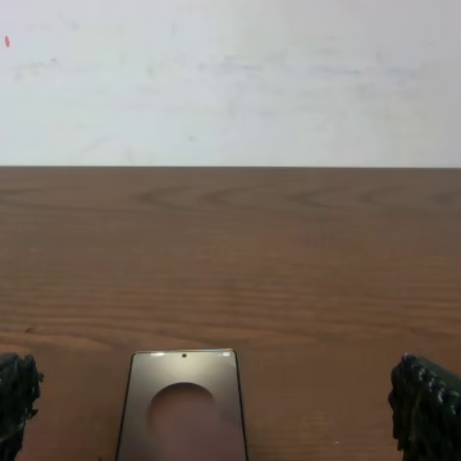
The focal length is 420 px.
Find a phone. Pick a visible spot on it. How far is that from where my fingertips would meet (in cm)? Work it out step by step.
Where the fingertips would meet: at (211, 378), depth ~ 9.5 cm
Phone: at (182, 416), depth ~ 26.2 cm
Forward = object depth - fingertip depth = 26.2 - 9.5 = 16.7 cm
Right of the fingertips ~ -2.0 cm
Down from the fingertips ~ 8.4 cm
Distance = sqrt(forward**2 + right**2 + down**2) = sqrt(16.7**2 + (-2.0)**2 + 8.4**2) = 18.8 cm
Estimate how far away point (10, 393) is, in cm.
8.7
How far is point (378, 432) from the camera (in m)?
0.264
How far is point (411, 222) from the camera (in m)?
0.500
